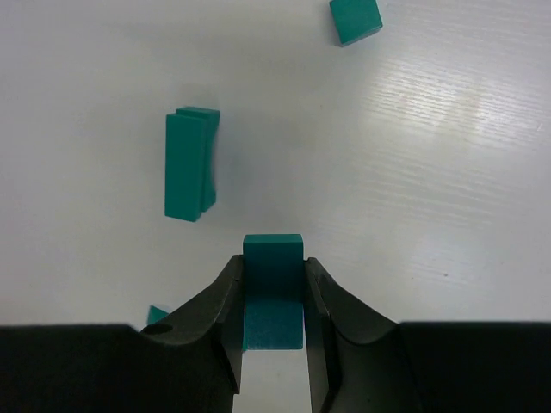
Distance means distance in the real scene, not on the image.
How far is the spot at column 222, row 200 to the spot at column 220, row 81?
9.3 cm

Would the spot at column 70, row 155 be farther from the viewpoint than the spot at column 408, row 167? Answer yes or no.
yes

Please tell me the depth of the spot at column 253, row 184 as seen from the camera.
27.2 cm

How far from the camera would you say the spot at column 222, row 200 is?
28.2 cm

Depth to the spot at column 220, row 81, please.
24.8 cm

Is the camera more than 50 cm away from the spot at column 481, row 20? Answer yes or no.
no

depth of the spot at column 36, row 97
27.8 cm

